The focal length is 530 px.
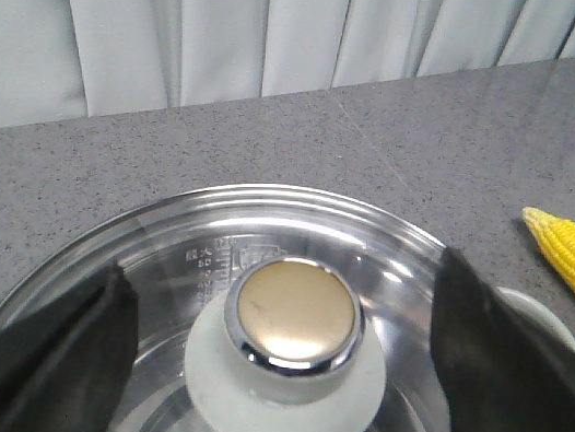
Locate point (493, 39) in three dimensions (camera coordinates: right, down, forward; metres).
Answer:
(0.277, -0.237, 0.708)

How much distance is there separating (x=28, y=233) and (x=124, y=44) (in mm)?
197

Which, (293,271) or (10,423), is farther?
(293,271)

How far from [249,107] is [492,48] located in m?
0.362

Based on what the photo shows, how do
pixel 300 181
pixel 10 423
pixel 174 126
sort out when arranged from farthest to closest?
pixel 174 126 → pixel 300 181 → pixel 10 423

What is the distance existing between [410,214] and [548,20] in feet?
1.388

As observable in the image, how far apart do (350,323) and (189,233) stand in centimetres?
12.6

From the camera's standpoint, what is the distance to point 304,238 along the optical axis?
0.284 meters

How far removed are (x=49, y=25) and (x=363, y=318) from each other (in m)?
0.422

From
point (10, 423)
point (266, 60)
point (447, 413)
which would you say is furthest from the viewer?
point (266, 60)

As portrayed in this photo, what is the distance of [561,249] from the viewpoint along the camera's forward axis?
443 millimetres

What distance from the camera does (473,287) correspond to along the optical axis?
0.100m

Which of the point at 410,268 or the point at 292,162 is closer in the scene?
the point at 410,268

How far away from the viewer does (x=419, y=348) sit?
0.274 metres

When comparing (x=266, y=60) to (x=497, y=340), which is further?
(x=266, y=60)

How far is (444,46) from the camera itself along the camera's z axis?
2.227ft

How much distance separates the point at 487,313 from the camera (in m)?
0.094

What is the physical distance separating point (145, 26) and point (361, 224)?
1.088 ft

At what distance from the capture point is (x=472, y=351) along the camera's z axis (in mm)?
98

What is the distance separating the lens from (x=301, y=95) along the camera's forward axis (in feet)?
2.060

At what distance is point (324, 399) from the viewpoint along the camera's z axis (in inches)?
6.86

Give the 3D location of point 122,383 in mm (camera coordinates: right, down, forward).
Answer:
(-31, 31, 103)

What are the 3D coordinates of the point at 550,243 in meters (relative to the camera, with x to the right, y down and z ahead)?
(0.222, 0.023, 0.454)
